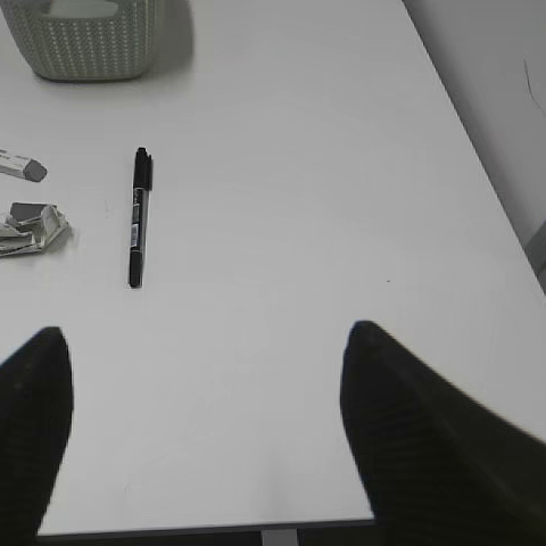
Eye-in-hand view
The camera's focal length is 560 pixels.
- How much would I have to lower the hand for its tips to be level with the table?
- 221 mm
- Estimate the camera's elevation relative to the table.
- 333 mm
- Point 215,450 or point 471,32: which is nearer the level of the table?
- point 215,450
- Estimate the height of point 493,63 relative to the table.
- 33 mm
